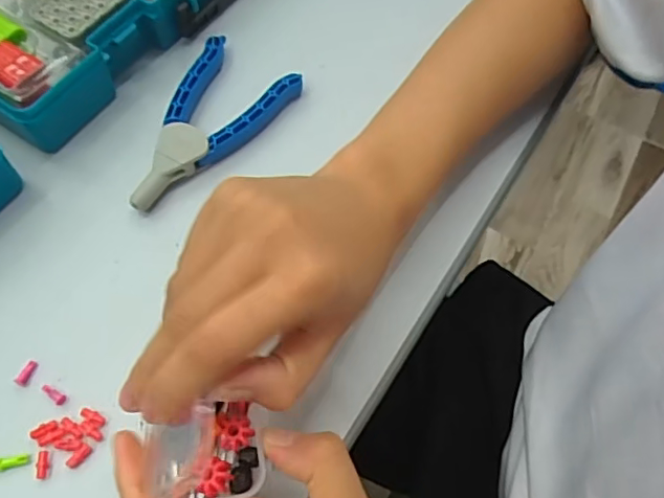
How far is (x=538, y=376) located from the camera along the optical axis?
15.13 inches

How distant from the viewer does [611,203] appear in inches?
44.28

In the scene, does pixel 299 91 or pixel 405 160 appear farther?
pixel 299 91

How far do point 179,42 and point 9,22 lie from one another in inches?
3.94

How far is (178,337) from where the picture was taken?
20.7 centimetres

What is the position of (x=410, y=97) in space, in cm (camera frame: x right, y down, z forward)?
(4.2, -8.1, 31.2)

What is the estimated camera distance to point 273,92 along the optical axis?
1.200 feet

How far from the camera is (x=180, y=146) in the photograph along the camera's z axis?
0.346 m

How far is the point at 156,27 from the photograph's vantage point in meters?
0.375

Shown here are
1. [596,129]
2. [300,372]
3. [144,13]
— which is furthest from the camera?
[596,129]

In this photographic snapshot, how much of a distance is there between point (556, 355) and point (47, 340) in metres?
0.299

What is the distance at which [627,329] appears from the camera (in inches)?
12.20

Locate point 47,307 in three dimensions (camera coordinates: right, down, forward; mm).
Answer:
(-154, 31, 315)

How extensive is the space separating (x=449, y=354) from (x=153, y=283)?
0.935 feet

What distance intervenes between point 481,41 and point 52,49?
0.826 feet

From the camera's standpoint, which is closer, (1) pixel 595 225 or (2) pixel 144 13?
(2) pixel 144 13

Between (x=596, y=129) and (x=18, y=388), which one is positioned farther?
(x=596, y=129)

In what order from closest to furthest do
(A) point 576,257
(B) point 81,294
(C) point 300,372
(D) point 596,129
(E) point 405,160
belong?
(C) point 300,372, (E) point 405,160, (B) point 81,294, (A) point 576,257, (D) point 596,129

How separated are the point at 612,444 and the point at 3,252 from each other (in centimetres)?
34.3

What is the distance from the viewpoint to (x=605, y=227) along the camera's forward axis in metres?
1.110

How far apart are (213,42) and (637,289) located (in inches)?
11.63

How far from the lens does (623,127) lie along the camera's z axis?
118.3 cm

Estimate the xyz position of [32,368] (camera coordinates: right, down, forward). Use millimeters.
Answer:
(-153, 62, 299)
